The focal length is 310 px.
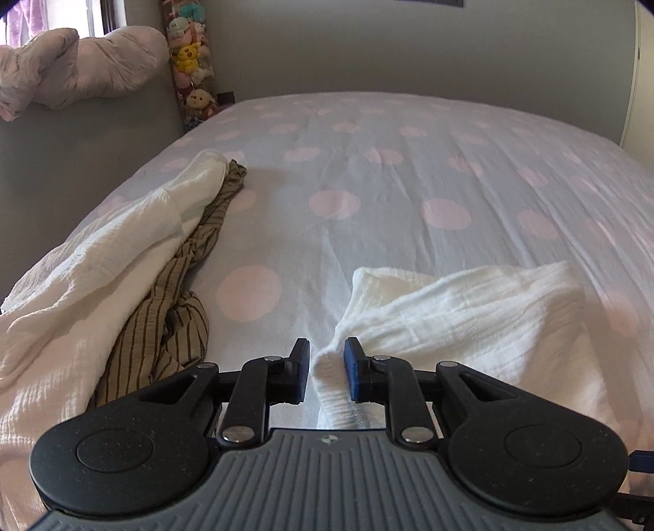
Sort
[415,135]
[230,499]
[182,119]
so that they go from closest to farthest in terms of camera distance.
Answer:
1. [230,499]
2. [415,135]
3. [182,119]

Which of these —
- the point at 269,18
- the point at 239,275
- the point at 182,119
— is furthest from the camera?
the point at 182,119

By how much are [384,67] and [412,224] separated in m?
1.680

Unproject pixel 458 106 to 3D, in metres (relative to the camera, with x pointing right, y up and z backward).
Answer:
(0.458, 0.583, -0.889)

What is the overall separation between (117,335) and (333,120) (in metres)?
0.693

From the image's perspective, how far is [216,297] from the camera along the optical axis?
30.4 cm

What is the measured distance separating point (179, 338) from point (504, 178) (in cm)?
55.4

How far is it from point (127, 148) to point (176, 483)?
71.29 inches

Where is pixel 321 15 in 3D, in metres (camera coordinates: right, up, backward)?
(-0.037, 1.538, -1.350)

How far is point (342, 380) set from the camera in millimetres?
178

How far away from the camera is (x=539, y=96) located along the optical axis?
1417 mm

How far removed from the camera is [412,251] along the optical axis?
340 millimetres

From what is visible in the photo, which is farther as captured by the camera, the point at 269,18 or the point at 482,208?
the point at 269,18

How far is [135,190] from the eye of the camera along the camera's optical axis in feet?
1.745

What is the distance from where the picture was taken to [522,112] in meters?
0.923

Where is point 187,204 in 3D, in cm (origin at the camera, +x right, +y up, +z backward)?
(-17.9, 8.7, -35.5)

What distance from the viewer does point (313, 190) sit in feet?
1.460

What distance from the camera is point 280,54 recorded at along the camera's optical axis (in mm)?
1547

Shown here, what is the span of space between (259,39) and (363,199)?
5.883ft

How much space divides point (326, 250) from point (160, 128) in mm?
1819

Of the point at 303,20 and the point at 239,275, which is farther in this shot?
the point at 303,20

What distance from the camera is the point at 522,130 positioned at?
72.3cm

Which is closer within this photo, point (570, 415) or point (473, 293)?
point (570, 415)
